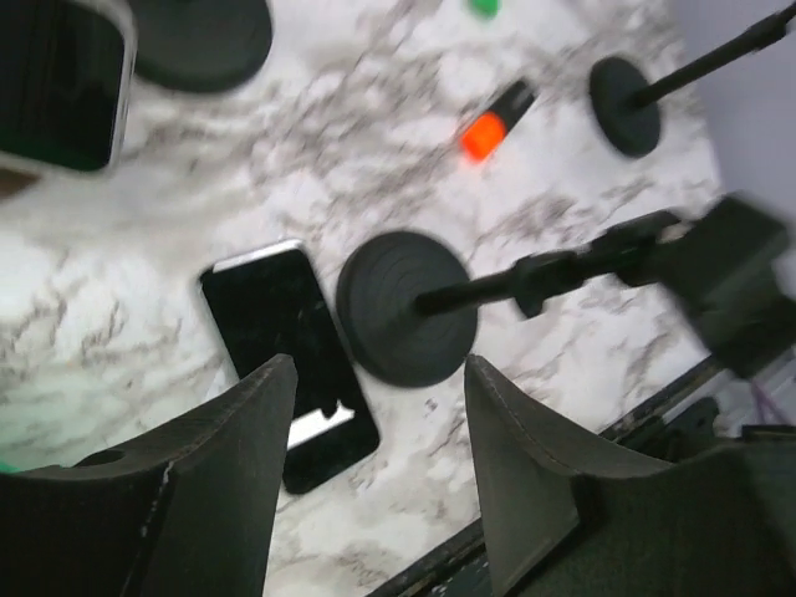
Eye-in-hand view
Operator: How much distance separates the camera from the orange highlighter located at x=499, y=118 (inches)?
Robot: 15.8 inches or so.
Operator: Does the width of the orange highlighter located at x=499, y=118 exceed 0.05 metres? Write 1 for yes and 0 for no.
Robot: 0
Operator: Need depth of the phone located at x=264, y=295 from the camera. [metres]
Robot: Approximately 0.293 metres.
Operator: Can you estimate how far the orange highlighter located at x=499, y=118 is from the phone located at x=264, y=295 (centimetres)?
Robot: It comes to 24.5 centimetres.
